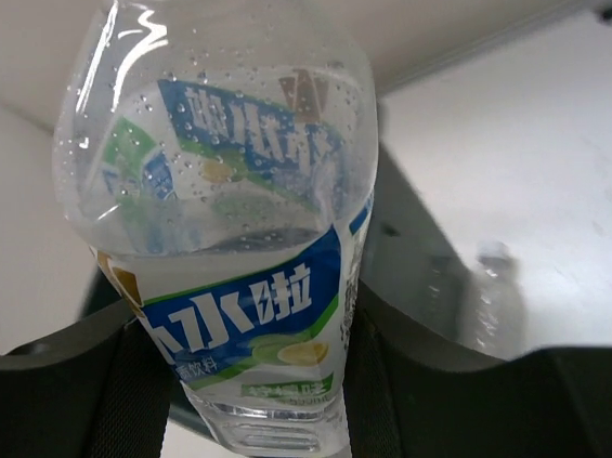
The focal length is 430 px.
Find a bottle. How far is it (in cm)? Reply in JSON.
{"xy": [492, 319], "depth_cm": 50.0}
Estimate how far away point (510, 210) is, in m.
0.555
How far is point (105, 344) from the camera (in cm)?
8.1
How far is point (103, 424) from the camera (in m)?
0.079
